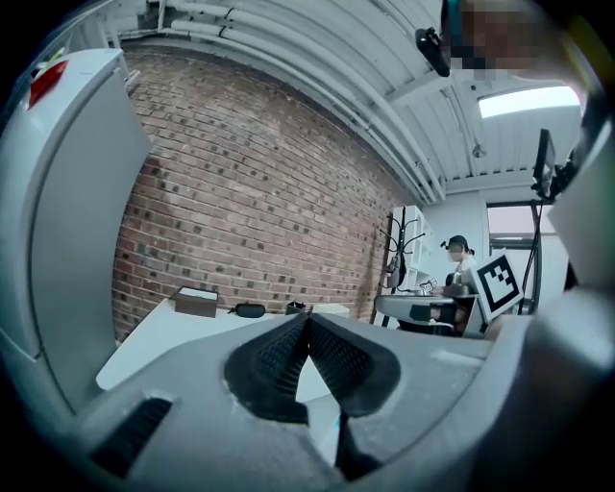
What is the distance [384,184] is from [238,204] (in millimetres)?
1624

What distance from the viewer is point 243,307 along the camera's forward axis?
0.693 m

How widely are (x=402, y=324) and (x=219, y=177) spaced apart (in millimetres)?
947

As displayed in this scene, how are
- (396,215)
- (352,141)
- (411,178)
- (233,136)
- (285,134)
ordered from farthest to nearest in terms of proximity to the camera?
1. (411,178)
2. (396,215)
3. (352,141)
4. (285,134)
5. (233,136)

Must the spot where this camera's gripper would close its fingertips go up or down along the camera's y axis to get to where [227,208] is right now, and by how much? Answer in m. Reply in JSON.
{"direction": "up", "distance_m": 0.242}

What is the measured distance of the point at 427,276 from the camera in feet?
5.764

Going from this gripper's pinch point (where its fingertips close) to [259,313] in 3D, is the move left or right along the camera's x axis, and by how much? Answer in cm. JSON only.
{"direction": "left", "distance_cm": 26.8}

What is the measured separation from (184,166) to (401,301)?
101.5cm

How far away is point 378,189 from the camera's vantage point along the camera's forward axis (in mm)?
1478

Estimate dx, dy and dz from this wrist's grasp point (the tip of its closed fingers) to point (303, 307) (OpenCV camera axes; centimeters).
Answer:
(-3.2, 32.5, 67.9)

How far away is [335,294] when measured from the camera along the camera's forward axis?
3.782 ft

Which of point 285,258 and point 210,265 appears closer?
point 210,265

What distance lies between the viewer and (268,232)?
85.8 cm

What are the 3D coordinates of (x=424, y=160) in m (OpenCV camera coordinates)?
(1.420, -0.989, 1.344)

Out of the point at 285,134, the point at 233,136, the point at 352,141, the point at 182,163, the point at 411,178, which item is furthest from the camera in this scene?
the point at 411,178

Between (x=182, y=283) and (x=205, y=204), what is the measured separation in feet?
1.446

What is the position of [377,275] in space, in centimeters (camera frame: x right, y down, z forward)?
(75.8, 36.2, 146.9)

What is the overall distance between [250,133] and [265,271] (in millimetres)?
892

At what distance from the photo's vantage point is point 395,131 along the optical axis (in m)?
1.190

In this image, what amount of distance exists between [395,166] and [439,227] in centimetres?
139.4

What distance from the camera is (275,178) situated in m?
0.872

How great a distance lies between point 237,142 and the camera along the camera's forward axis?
73.5 centimetres

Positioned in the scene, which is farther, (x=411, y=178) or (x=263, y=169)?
(x=411, y=178)

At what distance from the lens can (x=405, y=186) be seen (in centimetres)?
191.1

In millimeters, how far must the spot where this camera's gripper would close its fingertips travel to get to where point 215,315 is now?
752

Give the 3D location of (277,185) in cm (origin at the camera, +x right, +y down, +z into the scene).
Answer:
(-19.2, -35.9, 88.0)

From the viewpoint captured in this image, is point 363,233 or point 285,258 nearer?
point 285,258
